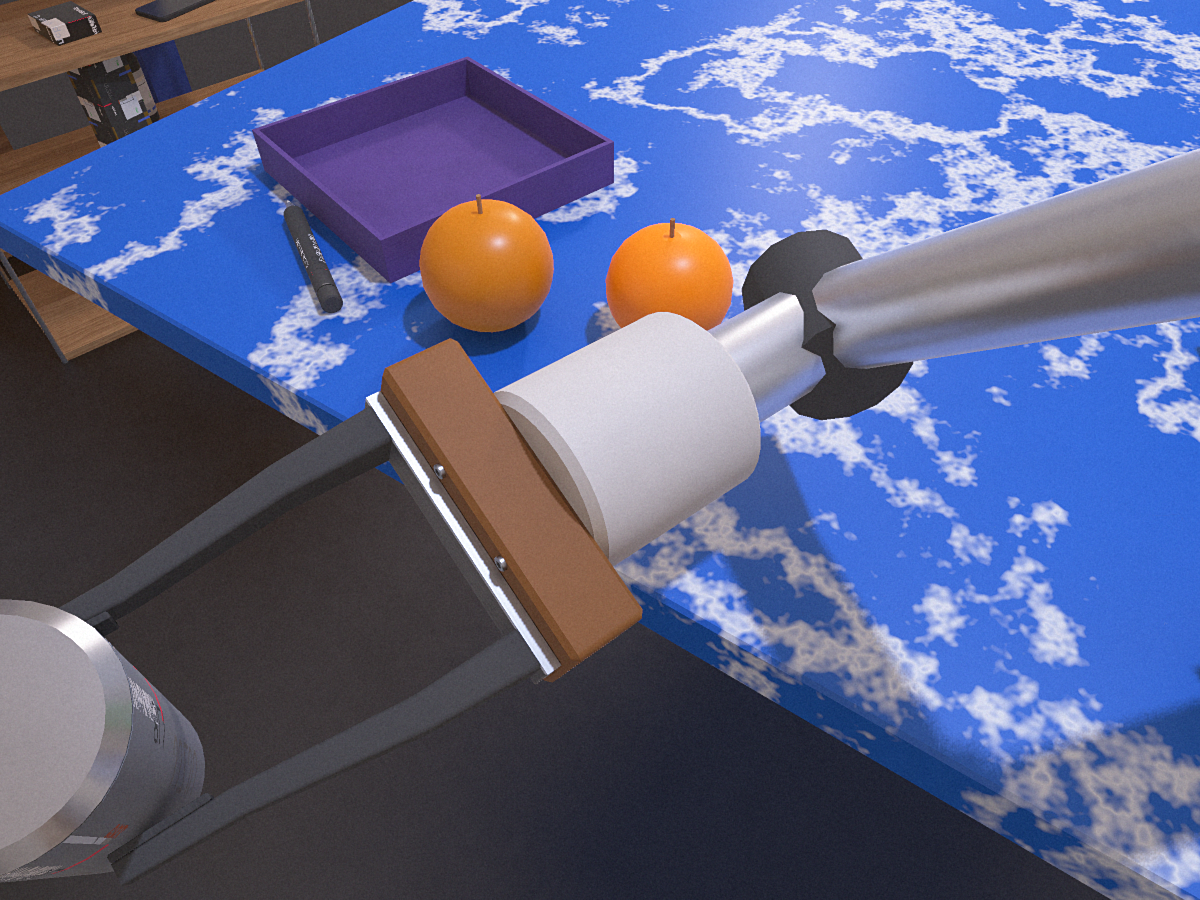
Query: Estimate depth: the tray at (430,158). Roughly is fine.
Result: 626 mm
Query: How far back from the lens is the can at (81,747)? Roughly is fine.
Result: 172 mm
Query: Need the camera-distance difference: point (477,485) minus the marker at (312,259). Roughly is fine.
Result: -261 mm
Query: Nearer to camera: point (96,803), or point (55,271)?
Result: point (96,803)
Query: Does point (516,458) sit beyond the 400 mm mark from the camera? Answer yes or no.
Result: no
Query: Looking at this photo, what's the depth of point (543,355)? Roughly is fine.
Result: 486 mm
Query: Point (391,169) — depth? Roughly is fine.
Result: 616 mm
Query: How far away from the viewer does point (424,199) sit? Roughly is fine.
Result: 589 mm
